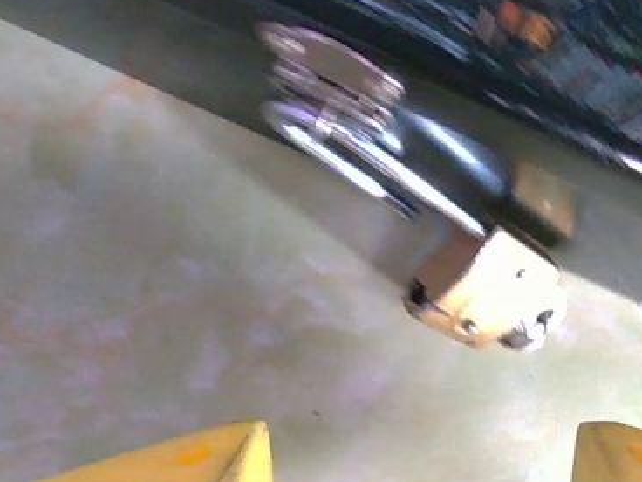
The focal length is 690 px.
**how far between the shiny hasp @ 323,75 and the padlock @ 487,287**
~71 millimeters

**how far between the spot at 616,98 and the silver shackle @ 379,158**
~46 millimeters

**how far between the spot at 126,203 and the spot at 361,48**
~100 millimeters

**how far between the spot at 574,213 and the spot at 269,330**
~84 millimeters

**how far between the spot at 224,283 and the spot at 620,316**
~106 millimeters

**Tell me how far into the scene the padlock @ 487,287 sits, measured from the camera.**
~157 millimeters

